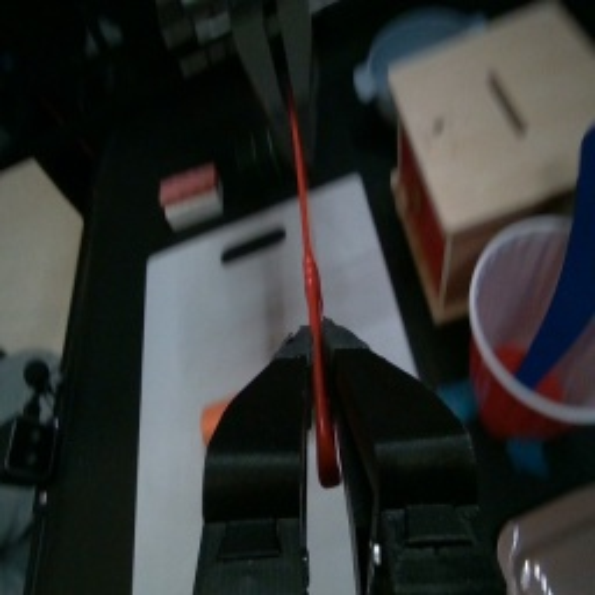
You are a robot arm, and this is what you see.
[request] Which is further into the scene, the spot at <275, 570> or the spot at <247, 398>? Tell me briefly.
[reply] The spot at <247, 398> is farther.
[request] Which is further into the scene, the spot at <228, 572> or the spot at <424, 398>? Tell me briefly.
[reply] The spot at <424, 398> is farther.
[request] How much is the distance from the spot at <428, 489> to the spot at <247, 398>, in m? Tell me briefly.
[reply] Somewhere around 0.043 meters.
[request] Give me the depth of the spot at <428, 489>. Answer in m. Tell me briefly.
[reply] It's about 0.071 meters away.
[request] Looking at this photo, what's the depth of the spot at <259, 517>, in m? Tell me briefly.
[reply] Looks like 0.070 meters.
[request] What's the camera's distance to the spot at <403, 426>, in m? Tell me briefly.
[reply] Depth: 0.076 meters.
